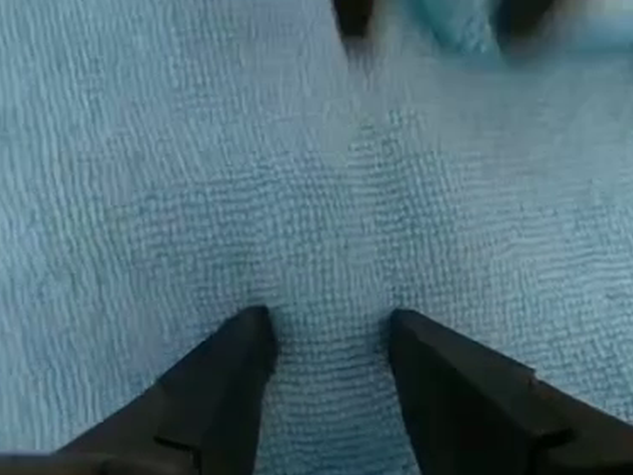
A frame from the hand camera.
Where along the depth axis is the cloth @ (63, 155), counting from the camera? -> 10.6 centimeters
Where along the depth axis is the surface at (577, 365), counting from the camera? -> 12.5 centimeters
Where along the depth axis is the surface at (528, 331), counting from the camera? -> 12.4 centimeters
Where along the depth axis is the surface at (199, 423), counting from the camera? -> 6.3 centimeters
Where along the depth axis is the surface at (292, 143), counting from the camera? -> 11.7 centimeters
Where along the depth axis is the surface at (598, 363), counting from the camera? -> 12.7 centimeters
